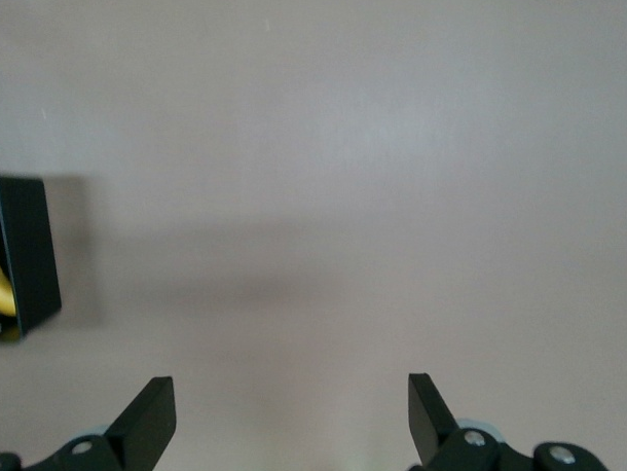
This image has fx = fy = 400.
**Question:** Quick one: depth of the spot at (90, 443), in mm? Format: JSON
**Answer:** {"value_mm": 106}

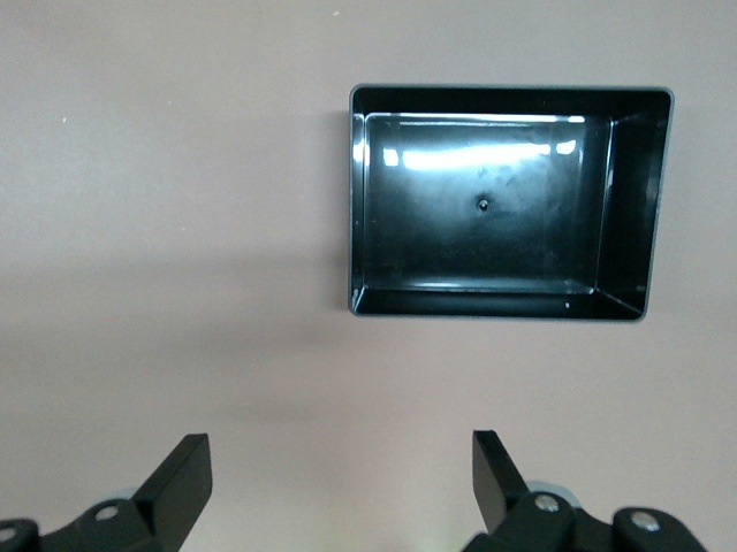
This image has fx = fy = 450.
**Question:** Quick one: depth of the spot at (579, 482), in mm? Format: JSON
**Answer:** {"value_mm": 616}

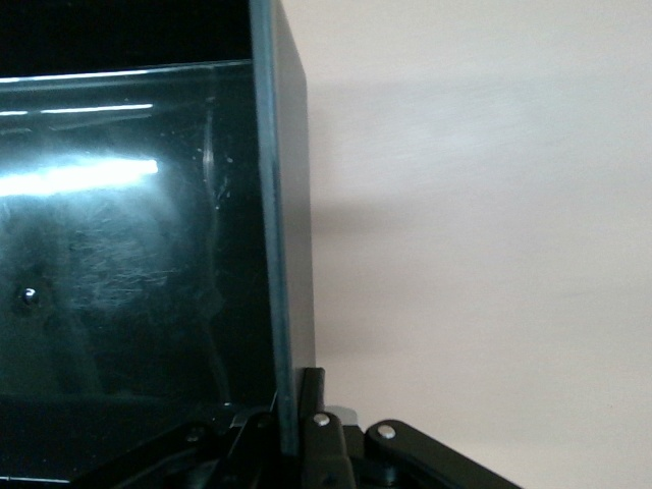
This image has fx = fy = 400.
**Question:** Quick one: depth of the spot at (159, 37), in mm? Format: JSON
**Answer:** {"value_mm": 146}

